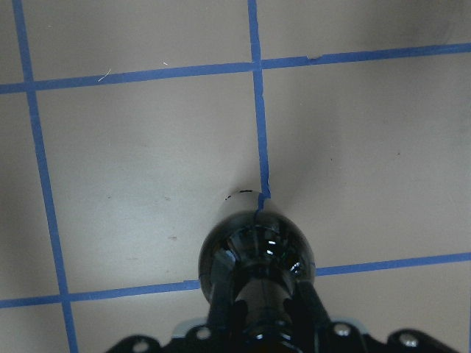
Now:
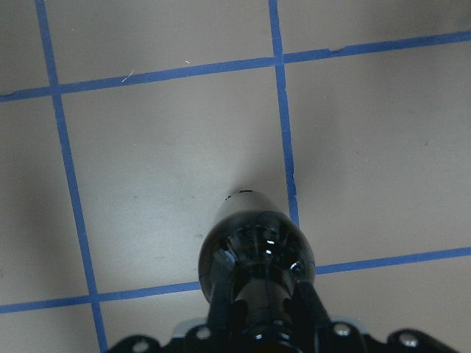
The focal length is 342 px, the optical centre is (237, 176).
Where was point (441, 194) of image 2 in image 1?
[412, 203]
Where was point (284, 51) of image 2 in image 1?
[262, 57]
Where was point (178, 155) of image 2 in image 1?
[153, 157]
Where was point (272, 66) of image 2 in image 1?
[250, 71]
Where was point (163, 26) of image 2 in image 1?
[142, 27]
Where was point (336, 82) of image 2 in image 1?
[313, 90]
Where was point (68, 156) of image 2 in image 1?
[41, 154]
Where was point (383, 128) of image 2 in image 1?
[357, 136]
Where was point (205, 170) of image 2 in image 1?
[181, 173]
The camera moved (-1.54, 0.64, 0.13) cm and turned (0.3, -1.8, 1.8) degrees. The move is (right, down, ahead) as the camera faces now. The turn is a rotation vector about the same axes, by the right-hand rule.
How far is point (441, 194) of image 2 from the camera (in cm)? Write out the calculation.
Match in image 1: (412, 203)
Lens distortion: small
Corrected for the turn = (412, 203) rotated by (-0.3, 1.8, -1.8) degrees = (427, 199)
Disparity in x = 427 − 441 = -14 px
Pixels from centre = 427 − 237 = 190 px
Depth = (focal length × move right − pixels from centre × move ahead) ÷ disparity = (342 × (-1.54) − 190 × 0.13) ÷ (-14) = (-526.68 − 24.7) ÷ (-14) = -551.38 ÷ (-14) = 39.4 cm
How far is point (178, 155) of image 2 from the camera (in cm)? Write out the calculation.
Match in image 1: (153, 157)
Lens distortion: small
Corrected for the turn = (153, 157) rotated by (-0.3, 1.8, -1.8) degrees = (164, 161)
Disparity in x = 164 − 178 = -14 px
Pixels from centre = 164 − 237 = -73 px
Depth = (focal length × move right − pixels from centre × move ahead) ÷ disparity = (342 × (-1.54) − (-73) × 0.13) ÷ (-14) = (-526.68 − (-9.49)) ÷ (-14) = -517.19 ÷ (-14) = 36.9 cm
